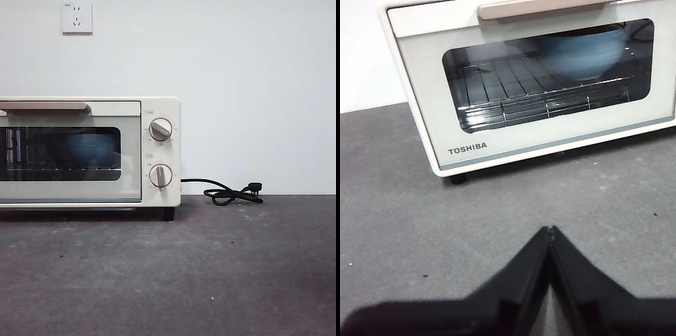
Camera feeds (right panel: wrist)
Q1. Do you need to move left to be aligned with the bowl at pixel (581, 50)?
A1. Nope.

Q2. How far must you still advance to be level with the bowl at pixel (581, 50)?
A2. That'd be 25.9 cm.

